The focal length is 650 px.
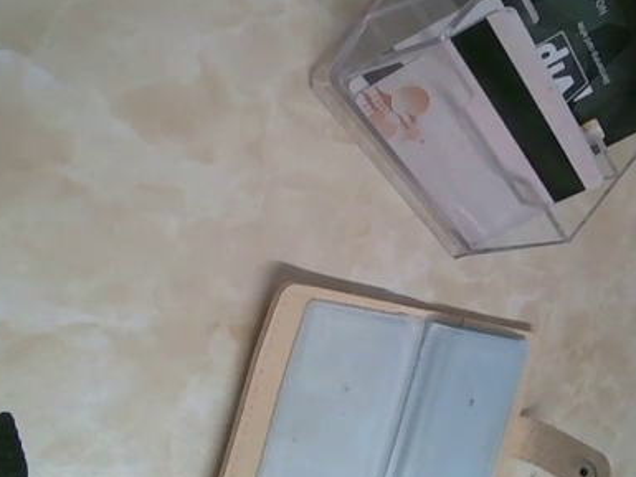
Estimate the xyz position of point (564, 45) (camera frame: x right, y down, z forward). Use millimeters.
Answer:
(86, -67, 221)

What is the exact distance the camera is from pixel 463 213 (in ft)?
0.823

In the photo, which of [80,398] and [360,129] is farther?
[360,129]

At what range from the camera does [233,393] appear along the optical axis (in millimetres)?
218

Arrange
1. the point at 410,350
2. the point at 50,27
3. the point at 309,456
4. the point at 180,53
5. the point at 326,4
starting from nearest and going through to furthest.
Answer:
the point at 50,27 → the point at 180,53 → the point at 326,4 → the point at 309,456 → the point at 410,350

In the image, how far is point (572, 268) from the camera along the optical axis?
329mm

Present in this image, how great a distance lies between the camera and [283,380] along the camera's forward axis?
22.3cm

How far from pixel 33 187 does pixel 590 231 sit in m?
0.270

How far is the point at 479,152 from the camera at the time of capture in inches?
9.02

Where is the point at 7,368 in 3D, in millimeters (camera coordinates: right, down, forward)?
(-82, 34, 174)

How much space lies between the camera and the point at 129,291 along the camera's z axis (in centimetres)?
19.0

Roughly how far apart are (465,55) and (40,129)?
0.417ft

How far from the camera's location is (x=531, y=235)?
248 mm

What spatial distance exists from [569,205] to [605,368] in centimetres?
16.0

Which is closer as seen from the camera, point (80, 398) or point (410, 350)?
point (80, 398)

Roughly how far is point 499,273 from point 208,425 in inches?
5.84

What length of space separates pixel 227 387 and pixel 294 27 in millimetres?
119

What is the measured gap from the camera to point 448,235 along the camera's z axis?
0.264 meters

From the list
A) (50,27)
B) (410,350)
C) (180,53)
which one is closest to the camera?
(50,27)

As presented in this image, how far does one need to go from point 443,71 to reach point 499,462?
0.625 feet

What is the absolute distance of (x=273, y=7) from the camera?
0.201m

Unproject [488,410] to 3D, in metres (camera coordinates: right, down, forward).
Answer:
(0.075, 0.076, 0.288)

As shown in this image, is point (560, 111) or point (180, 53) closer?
point (180, 53)
